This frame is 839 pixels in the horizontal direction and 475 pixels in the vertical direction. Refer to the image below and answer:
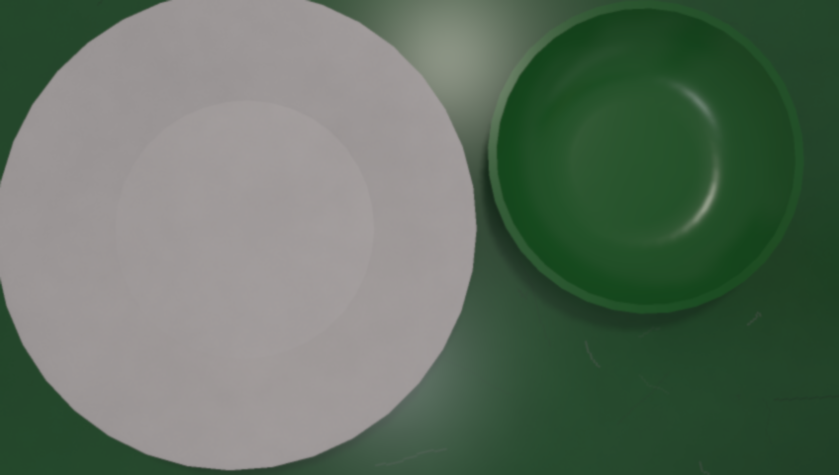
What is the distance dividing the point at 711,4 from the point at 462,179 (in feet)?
0.400

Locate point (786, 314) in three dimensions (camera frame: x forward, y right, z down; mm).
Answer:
(292, 139, 29)

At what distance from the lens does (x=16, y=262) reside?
277mm

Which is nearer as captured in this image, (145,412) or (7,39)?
(145,412)

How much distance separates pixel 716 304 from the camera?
0.292 metres

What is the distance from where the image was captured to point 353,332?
0.932 feet

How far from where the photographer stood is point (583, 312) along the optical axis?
292 millimetres

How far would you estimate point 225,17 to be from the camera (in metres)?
0.283

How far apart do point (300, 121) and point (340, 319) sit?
3.00 inches

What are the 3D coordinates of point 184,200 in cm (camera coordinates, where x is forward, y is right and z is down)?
(29.1, -8.9, -1.4)

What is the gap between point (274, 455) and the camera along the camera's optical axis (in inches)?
10.70

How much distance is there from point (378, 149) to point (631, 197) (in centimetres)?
9.7

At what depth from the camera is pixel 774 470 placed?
0.946ft

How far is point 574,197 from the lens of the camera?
11.43 inches

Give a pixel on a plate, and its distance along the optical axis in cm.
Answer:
[235, 231], 29.0 cm

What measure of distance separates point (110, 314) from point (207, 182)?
2.36 inches
